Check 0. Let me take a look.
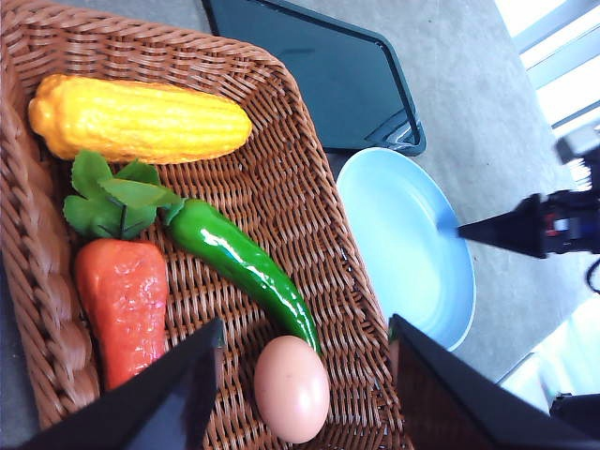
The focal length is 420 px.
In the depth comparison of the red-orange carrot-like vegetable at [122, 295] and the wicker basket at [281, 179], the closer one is the red-orange carrot-like vegetable.
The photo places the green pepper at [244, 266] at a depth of 25.9 cm.
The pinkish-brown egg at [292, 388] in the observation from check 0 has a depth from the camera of 23.8 cm.
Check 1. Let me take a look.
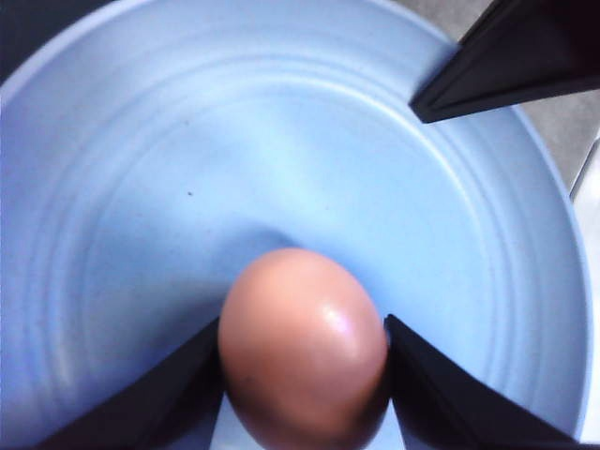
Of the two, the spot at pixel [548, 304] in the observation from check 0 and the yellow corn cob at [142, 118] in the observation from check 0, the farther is the spot at pixel [548, 304] in the observation from check 0.
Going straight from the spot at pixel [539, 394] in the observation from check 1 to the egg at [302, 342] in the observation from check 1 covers 10.6 cm.
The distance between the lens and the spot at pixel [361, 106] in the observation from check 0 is 46.9 cm.
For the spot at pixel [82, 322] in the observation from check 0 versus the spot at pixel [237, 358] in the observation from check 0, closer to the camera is the spot at pixel [82, 322] in the observation from check 0.
